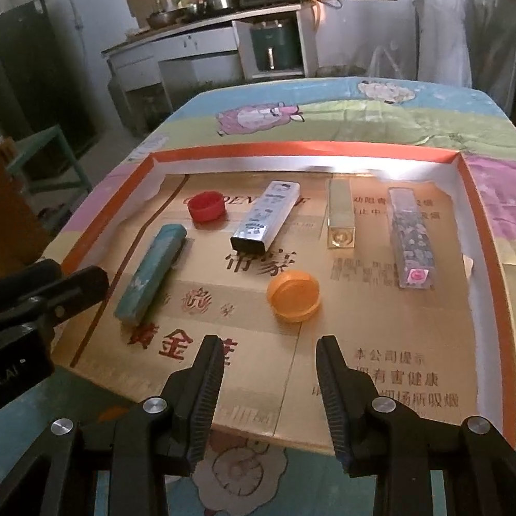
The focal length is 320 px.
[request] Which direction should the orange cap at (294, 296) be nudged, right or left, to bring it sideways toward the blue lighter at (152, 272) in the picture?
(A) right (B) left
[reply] B
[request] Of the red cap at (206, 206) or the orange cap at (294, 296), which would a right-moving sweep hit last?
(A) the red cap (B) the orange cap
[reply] B
